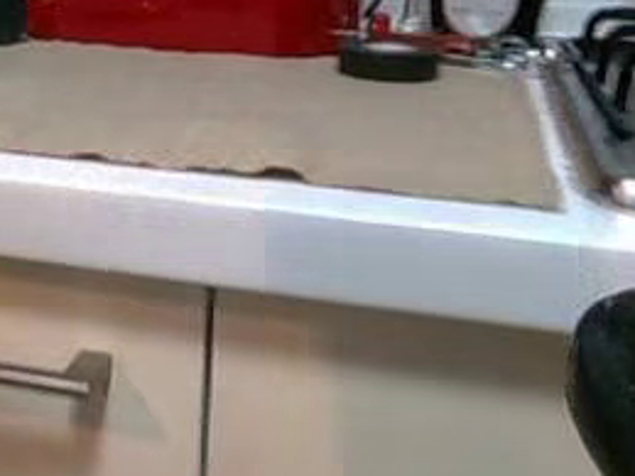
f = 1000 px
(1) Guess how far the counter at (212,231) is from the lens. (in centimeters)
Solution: 39.8 cm
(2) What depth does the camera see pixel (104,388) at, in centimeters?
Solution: 44.1 cm
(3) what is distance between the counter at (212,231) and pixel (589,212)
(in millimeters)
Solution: 151 mm
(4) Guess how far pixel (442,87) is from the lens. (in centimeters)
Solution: 65.4 cm
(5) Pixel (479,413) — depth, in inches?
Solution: 16.3 in
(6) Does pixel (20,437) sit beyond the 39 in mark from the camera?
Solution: no
